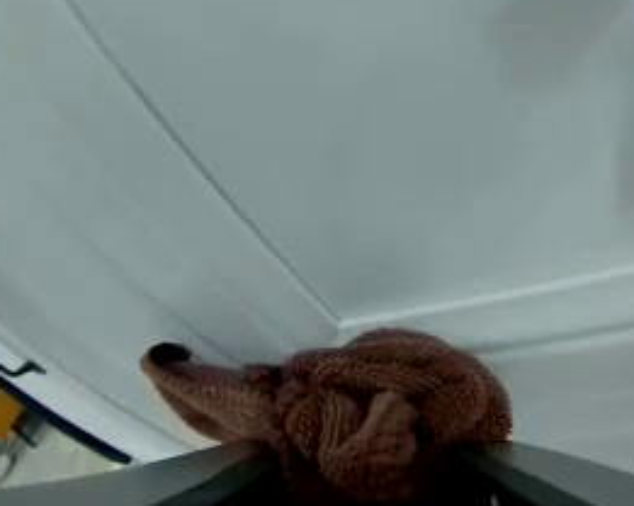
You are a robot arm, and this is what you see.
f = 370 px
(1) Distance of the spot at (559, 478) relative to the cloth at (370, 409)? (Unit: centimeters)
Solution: Estimated: 5.0 centimeters.
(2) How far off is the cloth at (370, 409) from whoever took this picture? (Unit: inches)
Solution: Looks like 3.7 inches.
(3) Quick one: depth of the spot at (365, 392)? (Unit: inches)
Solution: About 3.8 inches.
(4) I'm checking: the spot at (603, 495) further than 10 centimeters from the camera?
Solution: no
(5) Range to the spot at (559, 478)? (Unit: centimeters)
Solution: Roughly 6.2 centimeters from the viewpoint.
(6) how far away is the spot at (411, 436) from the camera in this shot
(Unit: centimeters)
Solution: Depth: 9.0 centimeters.
